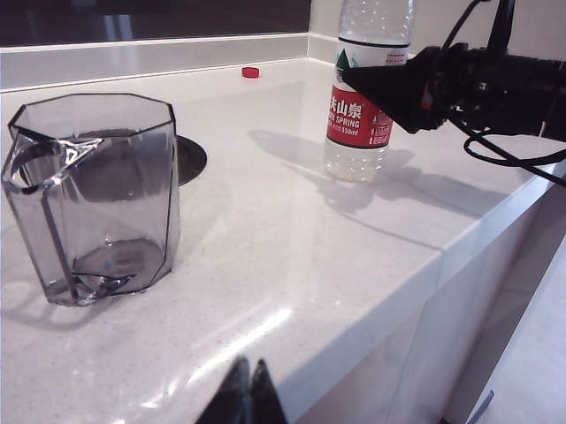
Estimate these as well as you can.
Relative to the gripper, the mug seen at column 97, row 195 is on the left.
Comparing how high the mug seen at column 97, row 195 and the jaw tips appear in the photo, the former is higher.
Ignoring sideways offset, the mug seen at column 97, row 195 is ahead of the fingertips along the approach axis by 10 cm.
